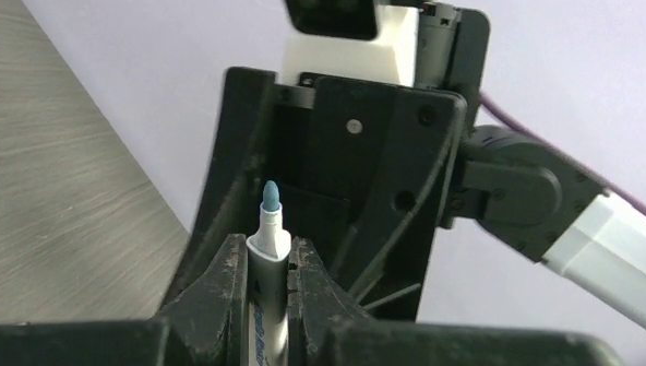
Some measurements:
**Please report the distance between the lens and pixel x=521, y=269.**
approx. 0.638 m

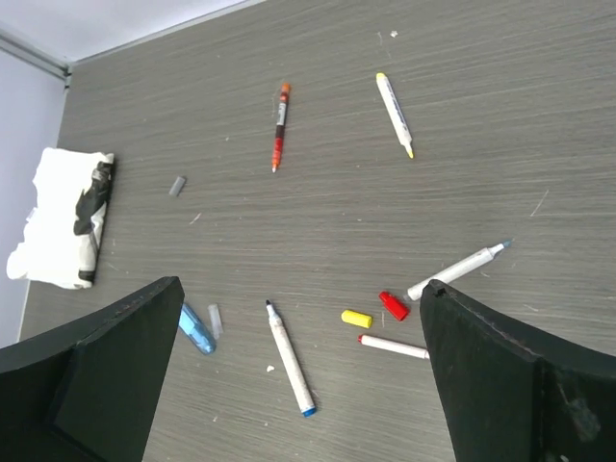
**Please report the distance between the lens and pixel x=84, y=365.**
approx. 0.085 m

